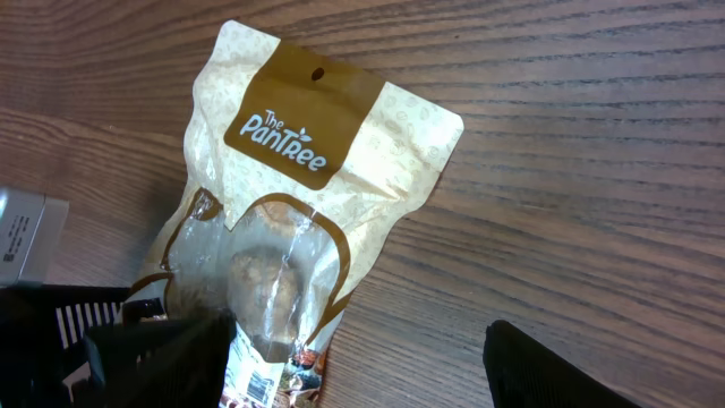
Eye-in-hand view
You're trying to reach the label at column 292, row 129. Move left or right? Left.
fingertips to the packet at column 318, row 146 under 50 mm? Nope.
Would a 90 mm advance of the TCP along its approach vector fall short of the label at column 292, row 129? Yep.
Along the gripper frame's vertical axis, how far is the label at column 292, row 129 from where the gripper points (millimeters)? 26 mm up.
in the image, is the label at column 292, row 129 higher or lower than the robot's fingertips Higher.
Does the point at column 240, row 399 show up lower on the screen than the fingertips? Yep.
